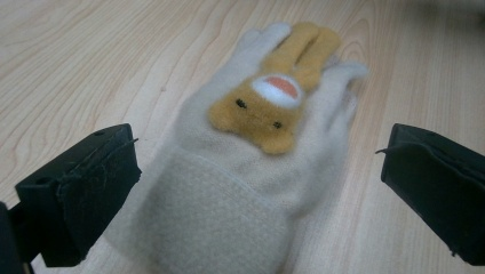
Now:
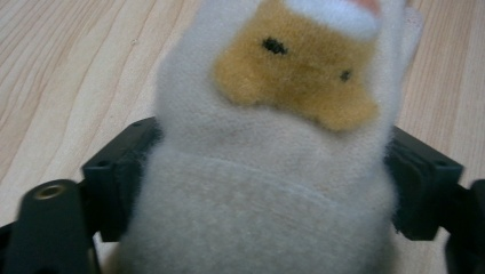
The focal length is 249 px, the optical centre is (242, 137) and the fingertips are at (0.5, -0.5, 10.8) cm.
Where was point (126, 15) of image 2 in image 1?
[156, 70]
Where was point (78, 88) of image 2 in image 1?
[122, 118]
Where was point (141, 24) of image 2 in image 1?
[167, 77]
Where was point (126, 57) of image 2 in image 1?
[157, 99]
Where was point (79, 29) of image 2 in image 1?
[123, 77]
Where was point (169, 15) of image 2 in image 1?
[187, 72]
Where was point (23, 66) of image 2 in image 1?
[82, 101]
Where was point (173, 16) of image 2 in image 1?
[190, 73]
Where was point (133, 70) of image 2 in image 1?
[162, 107]
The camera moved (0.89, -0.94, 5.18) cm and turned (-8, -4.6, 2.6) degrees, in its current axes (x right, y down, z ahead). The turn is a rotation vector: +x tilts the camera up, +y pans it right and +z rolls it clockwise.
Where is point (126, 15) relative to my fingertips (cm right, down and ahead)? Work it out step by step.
Same point in image 1: (156, 70)
Lens distortion: small
Without the rotation = (156, 70) rotated by (8, 4.6, -2.6) degrees = (171, 37)
Parallax in x = 171 - 126 = 45 px
Pixels from centre = 171 - 242 = -71 px
Depth = (focal length * move right - pixels from centre * move ahead) / parallax = (249 * 0.89 - (-71) * 5.18) / 45 = (221.61 - (-367.78)) / 45 = 589.39 / 45 = 13.1 cm
Right of the camera = (x - centre x) * depth / focal length = (126 - 242) * 13.1 / 249 = -6.1 cm
Down from the camera = (y - centre y) * depth / focal length = (15 - 137) * 13.1 / 249 = -6.4 cm
Offset = (right, down, depth) - fingertips = (-6.1, -6.4, 13.1) - (0.5, -0.5, 10.8) = (-6.6, -5.9, 2.3) cm
Is that point where the fingertips would close? no
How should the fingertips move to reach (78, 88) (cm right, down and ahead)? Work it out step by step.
Same point in image 1: (122, 118)
Lens distortion: small
Without the rotation = (122, 118) rotated by (8, 4.6, -2.6) degrees = (142, 89)
Parallax in x = 142 - 78 = 64 px
Pixels from centre = 142 - 242 = -100 px
Depth = (focal length * move right - pixels from centre * move ahead) / parallax = (249 * 0.89 - (-100) * 5.18) / 64 = (221.61 - (-518)) / 64 = 739.61 / 64 = 11.6 cm
Right of the camera = (x - centre x) * depth / focal length = (78 - 242) * 11.6 / 249 = -7.6 cm
Down from the camera = (y - centre y) * depth / focal length = (88 - 137) * 11.6 / 249 = -2.3 cm
Offset = (right, down, depth) - fingertips = (-7.6, -2.3, 11.6) - (0.5, -0.5, 10.8) = (-8.1, -1.8, 0.8) cm
Is that point where the fingertips would close? no
